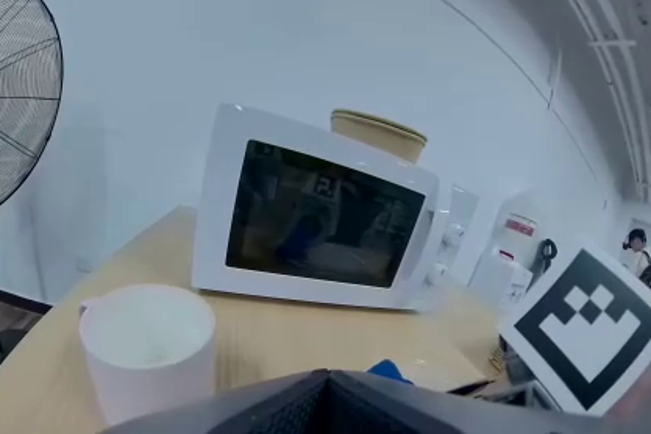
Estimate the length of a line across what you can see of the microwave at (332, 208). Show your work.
Actual size ≈ 24.0 cm
Opposite edges: (318, 301), (344, 138)
Apparent size = √((344 - 318)² + (301 - 138)²) = 165 px
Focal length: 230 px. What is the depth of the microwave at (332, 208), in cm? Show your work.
Distance = focal length · actual size / apparent size = 230 · 24.0 / 165 = 33.5 cm
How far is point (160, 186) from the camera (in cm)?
82.4
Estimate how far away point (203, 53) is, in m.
0.694
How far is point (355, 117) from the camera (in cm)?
34.5
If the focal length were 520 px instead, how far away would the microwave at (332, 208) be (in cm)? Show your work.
Distance = focal length · actual size / apparent size = 520 · 24.0 / 165 = 75.6 cm
